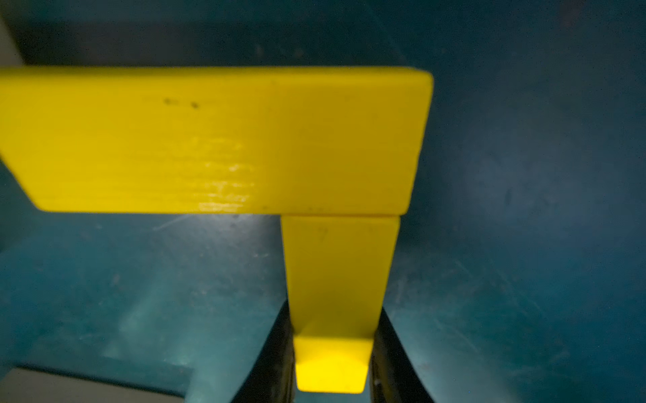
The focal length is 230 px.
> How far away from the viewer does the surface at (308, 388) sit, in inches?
The camera is 3.7 inches from the surface at (308, 388).
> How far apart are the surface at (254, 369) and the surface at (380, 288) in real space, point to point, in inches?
The distance is about 1.6 inches.
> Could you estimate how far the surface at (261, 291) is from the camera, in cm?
It's roughly 9.0 centimetres from the lens.
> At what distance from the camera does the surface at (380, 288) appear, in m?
Somewhere near 0.069 metres.
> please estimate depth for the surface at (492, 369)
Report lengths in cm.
The depth is 11.9 centimetres.
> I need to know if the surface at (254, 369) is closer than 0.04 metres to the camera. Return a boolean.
false
